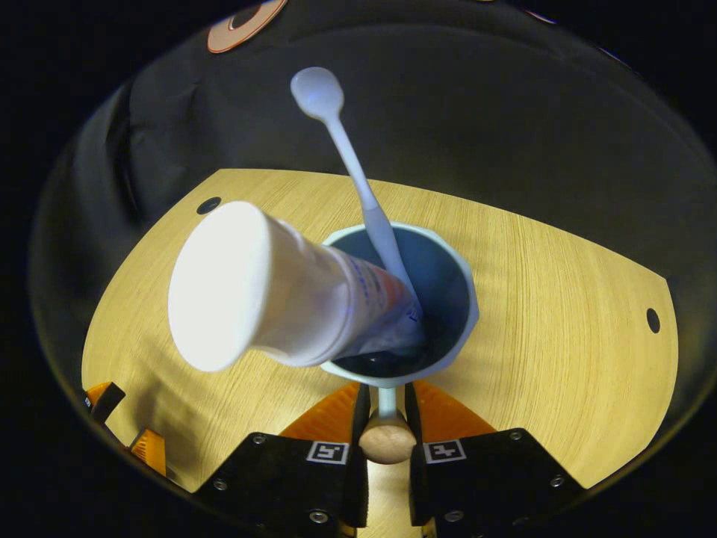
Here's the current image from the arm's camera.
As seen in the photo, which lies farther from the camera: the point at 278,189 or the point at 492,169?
the point at 278,189
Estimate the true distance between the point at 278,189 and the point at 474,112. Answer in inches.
13.3 inches
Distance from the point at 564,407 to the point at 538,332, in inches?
4.4 inches
